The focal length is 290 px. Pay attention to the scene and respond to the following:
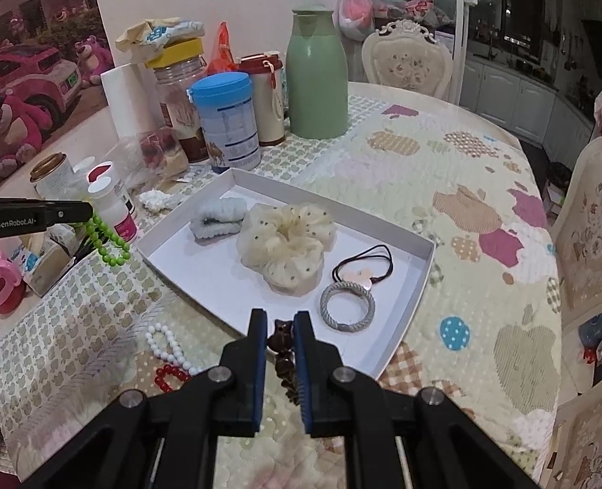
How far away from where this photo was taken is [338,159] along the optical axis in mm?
522

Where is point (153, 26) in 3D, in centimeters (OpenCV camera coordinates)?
(-25.2, -39.5, 35.1)

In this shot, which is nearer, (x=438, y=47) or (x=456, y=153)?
(x=456, y=153)

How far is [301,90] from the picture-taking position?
0.516m

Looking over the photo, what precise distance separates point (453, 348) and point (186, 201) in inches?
15.99

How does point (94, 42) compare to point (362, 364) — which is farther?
point (94, 42)

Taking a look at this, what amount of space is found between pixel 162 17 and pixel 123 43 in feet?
0.701

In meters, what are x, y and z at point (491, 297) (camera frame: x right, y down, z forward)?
(0.246, 0.067, 0.304)

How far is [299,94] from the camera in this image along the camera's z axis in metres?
0.524

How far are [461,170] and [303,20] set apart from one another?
0.417m

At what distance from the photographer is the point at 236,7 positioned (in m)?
0.612

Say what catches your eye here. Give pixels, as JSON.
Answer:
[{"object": "red bead bracelet", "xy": [169, 377]}, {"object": "brown bead bracelet", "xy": [284, 356]}, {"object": "white bead bracelet", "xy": [169, 344]}]

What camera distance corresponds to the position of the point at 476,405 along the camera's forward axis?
21.8 centimetres

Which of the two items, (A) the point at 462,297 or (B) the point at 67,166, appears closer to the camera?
(A) the point at 462,297

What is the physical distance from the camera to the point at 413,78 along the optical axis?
122.5cm

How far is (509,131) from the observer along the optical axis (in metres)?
2.390

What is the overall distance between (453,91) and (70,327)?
188.0 cm

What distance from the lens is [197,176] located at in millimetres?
511
